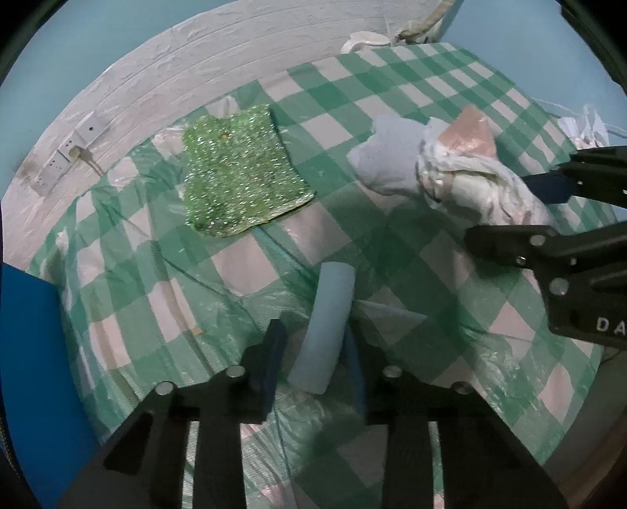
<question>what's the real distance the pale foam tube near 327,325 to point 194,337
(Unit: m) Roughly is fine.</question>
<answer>0.08</answer>
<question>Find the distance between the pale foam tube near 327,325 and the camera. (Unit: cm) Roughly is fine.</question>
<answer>12</answer>
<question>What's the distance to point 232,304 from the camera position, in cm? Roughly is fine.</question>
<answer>13</answer>
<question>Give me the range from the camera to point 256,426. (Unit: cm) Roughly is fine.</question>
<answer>11</answer>
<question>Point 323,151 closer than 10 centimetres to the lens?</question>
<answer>No.</answer>
